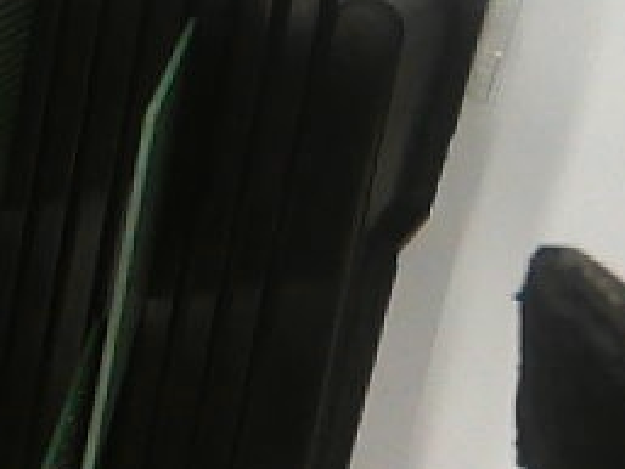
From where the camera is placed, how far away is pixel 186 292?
244 millimetres

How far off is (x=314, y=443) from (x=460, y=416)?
35 mm

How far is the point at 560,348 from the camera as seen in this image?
0.107 metres

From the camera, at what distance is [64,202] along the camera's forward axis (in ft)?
0.820

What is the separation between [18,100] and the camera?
0.818 ft

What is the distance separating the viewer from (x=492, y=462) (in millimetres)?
260

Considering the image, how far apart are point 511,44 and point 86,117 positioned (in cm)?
8.9

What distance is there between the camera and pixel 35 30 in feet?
0.807

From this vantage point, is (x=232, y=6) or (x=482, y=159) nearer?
(x=232, y=6)

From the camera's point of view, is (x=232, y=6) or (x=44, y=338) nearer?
(x=232, y=6)

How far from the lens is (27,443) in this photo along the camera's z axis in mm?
265

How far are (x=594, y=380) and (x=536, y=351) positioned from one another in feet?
0.040

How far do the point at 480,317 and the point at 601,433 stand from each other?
0.157 meters

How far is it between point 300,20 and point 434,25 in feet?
0.092

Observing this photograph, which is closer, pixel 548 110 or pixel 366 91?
pixel 366 91

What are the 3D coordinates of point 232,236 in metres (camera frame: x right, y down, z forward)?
(-0.016, 0.000, 0.238)

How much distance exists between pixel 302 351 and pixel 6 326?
69 millimetres

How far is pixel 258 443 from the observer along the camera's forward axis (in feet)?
0.808

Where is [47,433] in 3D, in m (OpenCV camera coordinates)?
(-0.057, 0.042, 0.263)

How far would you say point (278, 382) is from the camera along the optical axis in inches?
9.52

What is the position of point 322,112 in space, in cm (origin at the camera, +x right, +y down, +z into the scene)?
(0.2, -2.3, 22.6)
